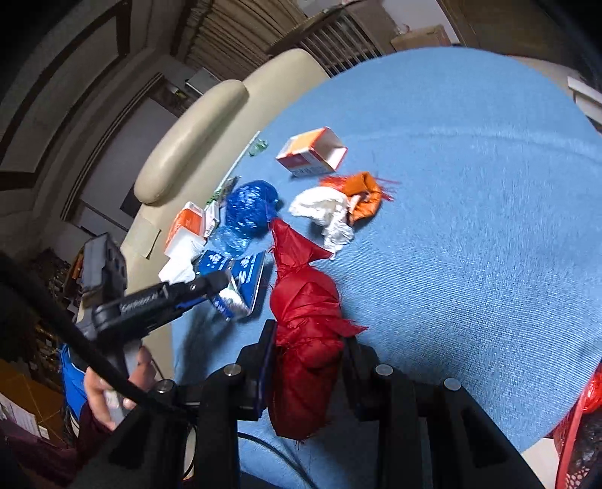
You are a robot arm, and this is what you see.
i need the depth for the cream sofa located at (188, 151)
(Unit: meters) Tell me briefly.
That's 0.573 meters.
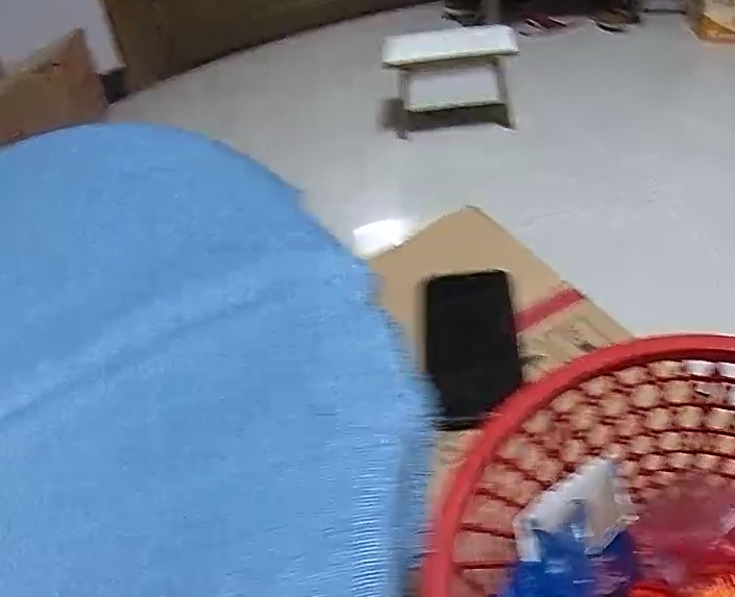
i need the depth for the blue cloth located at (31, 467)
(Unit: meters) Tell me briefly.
That's 0.244 meters.
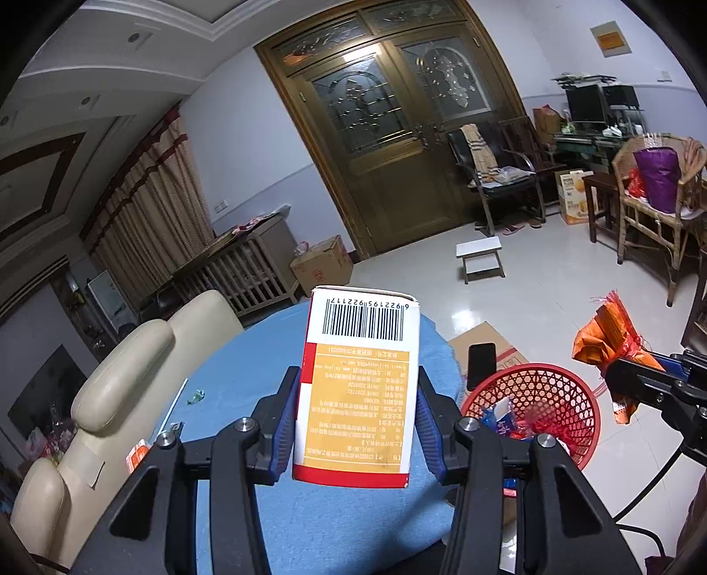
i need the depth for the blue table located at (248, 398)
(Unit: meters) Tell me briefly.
That's 0.583 meters.
